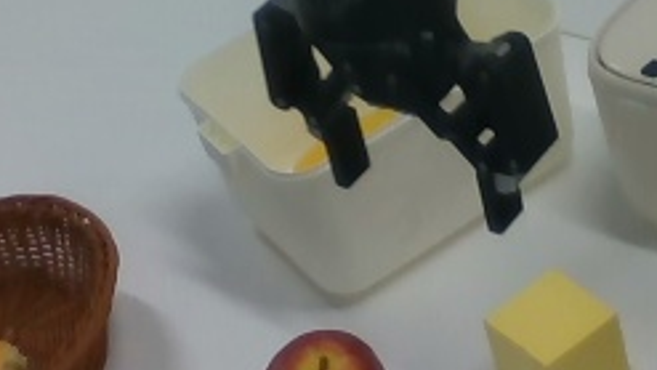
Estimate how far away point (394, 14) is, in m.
0.684
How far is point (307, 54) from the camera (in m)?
0.788
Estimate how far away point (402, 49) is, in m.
0.714
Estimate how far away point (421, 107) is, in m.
0.719
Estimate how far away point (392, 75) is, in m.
0.714
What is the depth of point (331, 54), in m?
0.745
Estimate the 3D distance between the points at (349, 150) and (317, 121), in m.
0.028
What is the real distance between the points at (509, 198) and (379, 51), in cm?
9.0
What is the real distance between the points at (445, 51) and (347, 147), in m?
0.115
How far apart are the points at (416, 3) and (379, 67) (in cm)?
5.5
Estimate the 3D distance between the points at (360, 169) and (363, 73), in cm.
8.5
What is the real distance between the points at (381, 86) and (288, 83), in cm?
6.1
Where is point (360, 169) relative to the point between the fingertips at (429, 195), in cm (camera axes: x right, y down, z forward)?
-3.5, -1.0, 2.4
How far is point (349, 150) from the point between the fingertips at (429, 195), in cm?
4.7
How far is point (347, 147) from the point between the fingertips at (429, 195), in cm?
4.8
